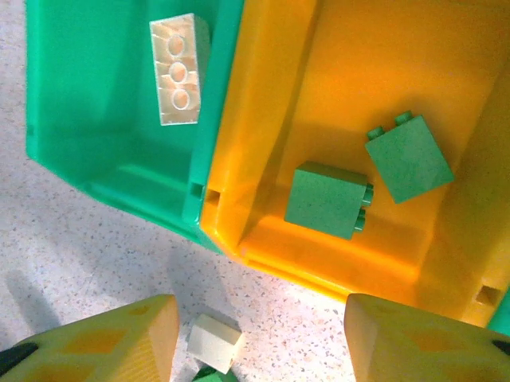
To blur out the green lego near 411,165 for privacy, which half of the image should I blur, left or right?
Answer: right
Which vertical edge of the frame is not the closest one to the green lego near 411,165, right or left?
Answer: left
